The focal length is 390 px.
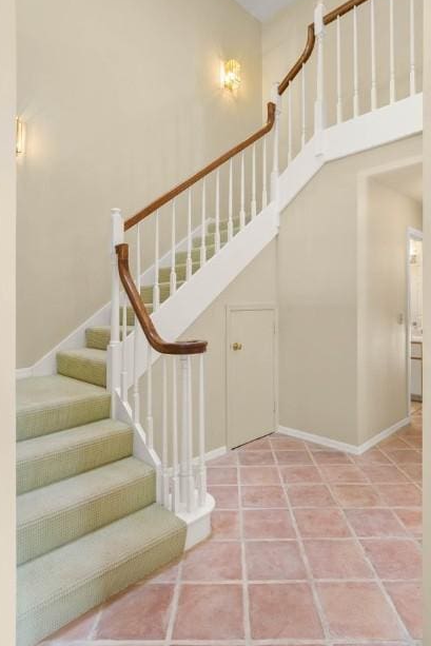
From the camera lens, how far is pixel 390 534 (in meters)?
2.20

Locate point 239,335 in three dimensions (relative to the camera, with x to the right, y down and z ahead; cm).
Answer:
(22, 11, 346)

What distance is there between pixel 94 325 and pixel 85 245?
702 mm

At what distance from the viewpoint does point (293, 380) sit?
3.73 meters

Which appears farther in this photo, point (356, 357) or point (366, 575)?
point (356, 357)

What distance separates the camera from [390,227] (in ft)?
11.8

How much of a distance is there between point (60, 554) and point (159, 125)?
3738 mm

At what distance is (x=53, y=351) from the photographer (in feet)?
10.7

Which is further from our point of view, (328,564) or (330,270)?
(330,270)

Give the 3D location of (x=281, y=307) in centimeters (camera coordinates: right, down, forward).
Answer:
(64, -16, 375)

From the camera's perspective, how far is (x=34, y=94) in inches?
120

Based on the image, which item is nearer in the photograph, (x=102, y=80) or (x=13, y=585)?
(x=13, y=585)

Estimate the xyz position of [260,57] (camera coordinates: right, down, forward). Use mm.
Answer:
(613, -3576, 5129)

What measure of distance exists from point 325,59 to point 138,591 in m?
5.18

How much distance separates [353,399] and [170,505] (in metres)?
1.82

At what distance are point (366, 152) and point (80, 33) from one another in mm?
2623

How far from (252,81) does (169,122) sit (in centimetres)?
176

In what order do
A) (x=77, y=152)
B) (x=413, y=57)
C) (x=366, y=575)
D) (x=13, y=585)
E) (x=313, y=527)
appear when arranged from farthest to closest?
(x=77, y=152)
(x=413, y=57)
(x=313, y=527)
(x=366, y=575)
(x=13, y=585)

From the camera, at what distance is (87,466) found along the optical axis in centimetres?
220

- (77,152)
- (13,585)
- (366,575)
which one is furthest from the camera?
(77,152)

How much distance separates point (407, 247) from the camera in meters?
3.91

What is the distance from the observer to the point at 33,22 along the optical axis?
3.02 metres

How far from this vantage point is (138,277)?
2.73 meters
